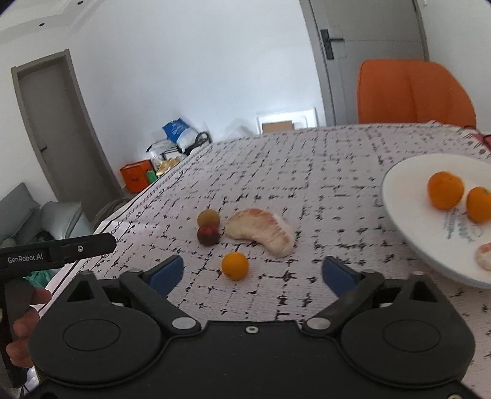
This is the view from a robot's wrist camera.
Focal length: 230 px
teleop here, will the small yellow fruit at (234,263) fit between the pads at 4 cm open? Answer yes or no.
yes

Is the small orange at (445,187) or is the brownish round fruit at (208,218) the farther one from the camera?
the brownish round fruit

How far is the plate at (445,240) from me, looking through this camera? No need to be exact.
15 cm

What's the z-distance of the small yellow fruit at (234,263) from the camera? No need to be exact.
19 cm

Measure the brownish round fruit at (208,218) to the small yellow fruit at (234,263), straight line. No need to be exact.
9 cm

